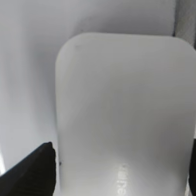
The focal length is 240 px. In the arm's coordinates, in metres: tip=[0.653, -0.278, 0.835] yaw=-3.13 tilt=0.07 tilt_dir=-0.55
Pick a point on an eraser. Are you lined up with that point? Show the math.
Eraser: at (125, 121)
Spot straight below the gripper: (121, 157)
Error right in the picture ≈ 0.001 m
Error up in the picture ≈ 0.023 m
Picture right, in the arm's axes = (cos(yaw), sin(yaw)) = (cos(-3.13), sin(-3.13)) = (-1.000, -0.012)
Picture up, in the arm's axes = (-sin(yaw), cos(yaw)) = (0.012, -1.000)
Move = error right * picture right + error up * picture up = 0.001 * (-1.000, -0.012) + 0.023 * (0.012, -1.000) = (-0.001, -0.023) m
Goal = tip + move = (0.653, -0.278) + (-0.001, -0.023) = (0.652, -0.301) m
Length of the move = sqrt((-0.001)^2 + (-0.023)^2) = 0.023 m
Lined up (within 0.02 m)? 0.023 >= 0.02, so no
